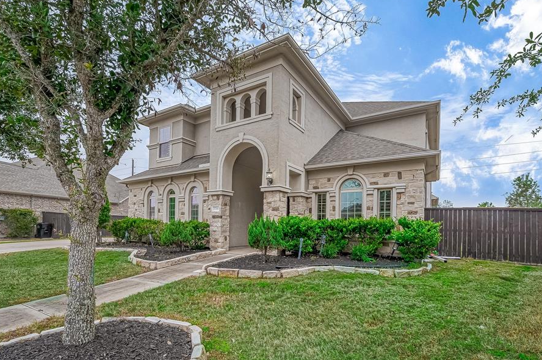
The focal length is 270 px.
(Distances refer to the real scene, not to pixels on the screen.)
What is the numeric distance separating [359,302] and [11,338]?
4.86 m

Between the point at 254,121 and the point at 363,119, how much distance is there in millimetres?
7017

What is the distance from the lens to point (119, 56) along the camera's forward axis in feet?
9.86

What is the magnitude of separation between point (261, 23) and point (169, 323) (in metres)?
3.95

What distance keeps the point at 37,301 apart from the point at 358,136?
12.4 m

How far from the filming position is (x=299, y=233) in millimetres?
8433

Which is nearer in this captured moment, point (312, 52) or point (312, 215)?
point (312, 52)

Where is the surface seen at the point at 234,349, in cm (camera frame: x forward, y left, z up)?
(301, 42, -195)

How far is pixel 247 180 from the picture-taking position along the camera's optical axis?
41.5 feet

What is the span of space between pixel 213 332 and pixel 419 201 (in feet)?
27.0

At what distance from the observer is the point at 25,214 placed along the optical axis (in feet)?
56.7

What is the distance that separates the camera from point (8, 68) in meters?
2.69

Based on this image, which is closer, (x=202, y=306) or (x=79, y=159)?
(x=79, y=159)

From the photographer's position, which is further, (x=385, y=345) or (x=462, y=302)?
(x=462, y=302)

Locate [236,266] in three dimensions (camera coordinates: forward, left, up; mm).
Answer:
(6954, 912, -2259)

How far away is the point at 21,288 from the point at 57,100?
506cm

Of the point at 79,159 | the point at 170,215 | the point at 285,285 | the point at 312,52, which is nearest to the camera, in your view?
the point at 79,159

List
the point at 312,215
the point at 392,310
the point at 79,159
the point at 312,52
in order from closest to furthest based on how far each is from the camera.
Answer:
the point at 79,159 < the point at 312,52 < the point at 392,310 < the point at 312,215

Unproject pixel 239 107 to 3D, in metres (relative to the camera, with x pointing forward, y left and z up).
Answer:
(10.60, 1.25, 2.82)

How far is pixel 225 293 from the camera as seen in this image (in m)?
5.06

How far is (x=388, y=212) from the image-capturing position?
983 centimetres

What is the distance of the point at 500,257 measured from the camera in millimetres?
9791

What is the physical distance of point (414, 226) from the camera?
24.7 feet
